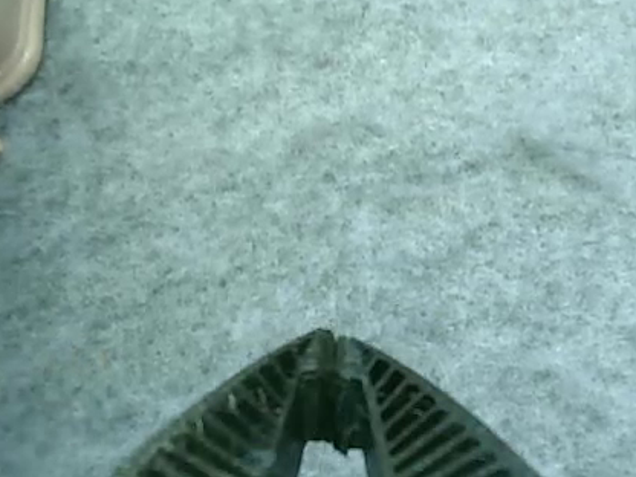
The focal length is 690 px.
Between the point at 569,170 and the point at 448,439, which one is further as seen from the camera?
the point at 569,170

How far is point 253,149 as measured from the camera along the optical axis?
0.19m

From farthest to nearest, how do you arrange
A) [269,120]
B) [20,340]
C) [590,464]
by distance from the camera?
[269,120] > [20,340] > [590,464]

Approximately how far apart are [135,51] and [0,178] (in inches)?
2.06

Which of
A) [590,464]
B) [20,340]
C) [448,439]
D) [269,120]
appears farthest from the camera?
[269,120]

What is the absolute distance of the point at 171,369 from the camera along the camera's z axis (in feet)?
0.55

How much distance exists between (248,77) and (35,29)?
65 millimetres

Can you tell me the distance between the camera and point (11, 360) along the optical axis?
17.0 cm

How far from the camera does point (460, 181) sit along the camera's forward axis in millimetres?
181

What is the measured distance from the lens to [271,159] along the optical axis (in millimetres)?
188

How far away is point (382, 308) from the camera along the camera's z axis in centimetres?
16.8

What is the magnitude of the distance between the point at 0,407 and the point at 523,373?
0.12 m

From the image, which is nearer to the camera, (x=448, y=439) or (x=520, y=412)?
(x=448, y=439)

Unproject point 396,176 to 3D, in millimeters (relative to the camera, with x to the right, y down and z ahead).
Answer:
(21, -17, 183)

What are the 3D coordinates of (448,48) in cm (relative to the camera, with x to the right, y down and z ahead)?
(3.8, -5.6, 20.0)

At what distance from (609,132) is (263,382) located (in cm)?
12.5

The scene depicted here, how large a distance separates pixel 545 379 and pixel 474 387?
16 mm

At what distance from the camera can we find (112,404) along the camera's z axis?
16.4 centimetres

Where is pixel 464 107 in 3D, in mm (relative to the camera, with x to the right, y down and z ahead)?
(41, -37, 190)

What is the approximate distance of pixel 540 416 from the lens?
0.504 feet

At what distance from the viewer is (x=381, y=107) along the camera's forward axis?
0.19 m

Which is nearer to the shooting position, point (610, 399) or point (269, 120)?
point (610, 399)

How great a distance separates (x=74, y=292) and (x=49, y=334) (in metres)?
0.01
